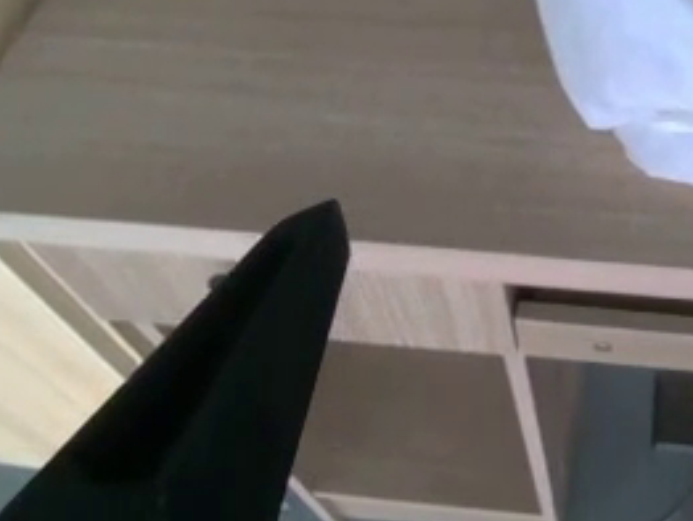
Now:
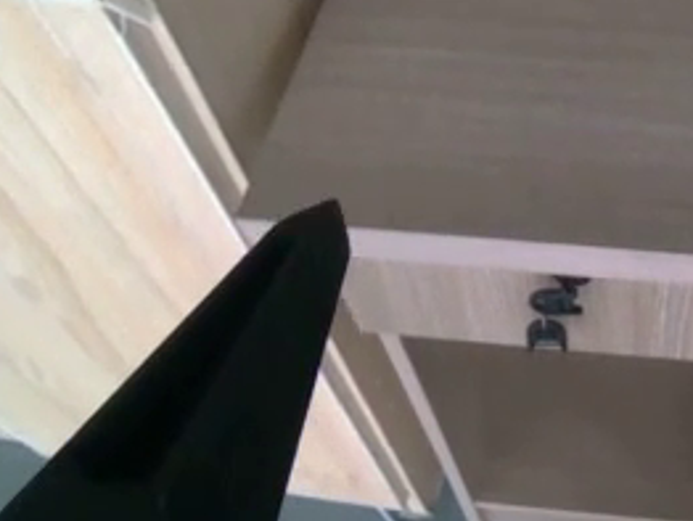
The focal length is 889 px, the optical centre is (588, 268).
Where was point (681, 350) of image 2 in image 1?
[398, 336]
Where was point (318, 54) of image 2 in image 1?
[27, 46]
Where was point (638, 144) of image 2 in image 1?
[314, 132]
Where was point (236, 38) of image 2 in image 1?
out of view
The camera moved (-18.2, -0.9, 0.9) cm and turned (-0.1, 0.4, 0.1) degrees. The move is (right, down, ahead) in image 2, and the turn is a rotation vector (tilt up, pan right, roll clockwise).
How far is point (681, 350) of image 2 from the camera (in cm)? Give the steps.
Same point in image 1: (398, 336)
Lens distortion: small
With the camera's turn undone = (398, 336) rotated by (0.1, -0.4, -0.1) degrees = (392, 335)
Shift in x = 392 - 681 = -289 px
Pixels from centre = 392 - 588 = -196 px
Depth = (focal length * move right - pixels from centre * move ahead) / shift = (889 * (-18.2) - (-196) * 0.9) / (-289) = (-16179.8 - (-176.4)) / (-289) = -16003.4 / (-289) = 55.4 cm
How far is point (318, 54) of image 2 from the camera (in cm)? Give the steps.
Same point in image 1: (27, 46)
Lens distortion: small
With the camera's turn undone = (27, 46) rotated by (0.1, -0.4, -0.1) degrees = (18, 44)
Shift in x = 18 - 318 = -300 px
Pixels from centre = 18 - 588 = -570 px
Depth = (focal length * move right - pixels from centre * move ahead) / shift = (889 * (-18.2) - (-570) * 0.9) / (-300) = (-16179.8 - (-513)) / (-300) = -15666.8 / (-300) = 52.2 cm
